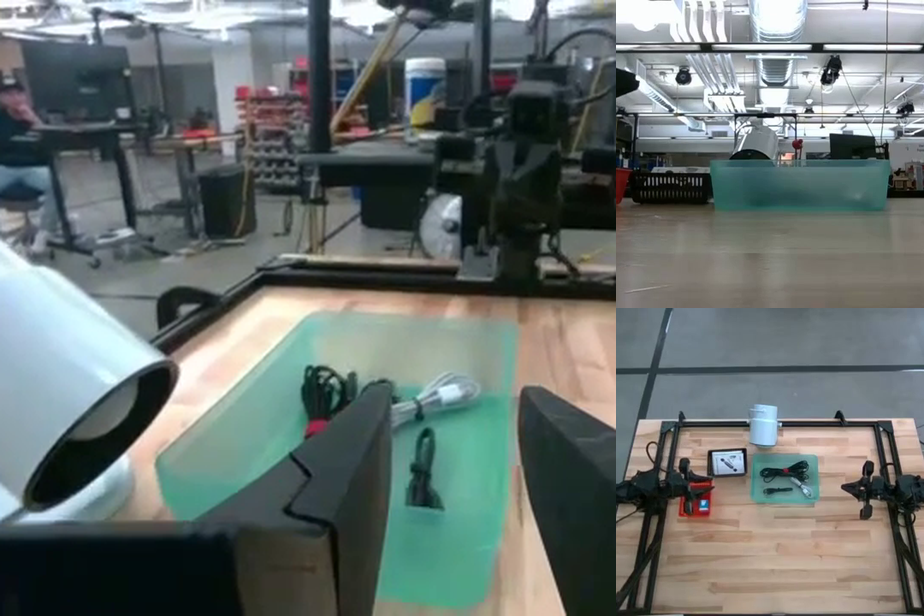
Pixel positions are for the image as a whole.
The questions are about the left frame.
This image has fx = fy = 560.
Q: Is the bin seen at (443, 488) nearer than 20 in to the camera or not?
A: Yes
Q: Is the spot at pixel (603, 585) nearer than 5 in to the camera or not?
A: Yes
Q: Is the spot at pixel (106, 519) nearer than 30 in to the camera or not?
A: Yes
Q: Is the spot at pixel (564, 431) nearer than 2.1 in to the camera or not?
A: No
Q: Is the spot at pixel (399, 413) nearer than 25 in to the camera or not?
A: Yes
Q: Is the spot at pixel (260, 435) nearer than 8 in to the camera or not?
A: No
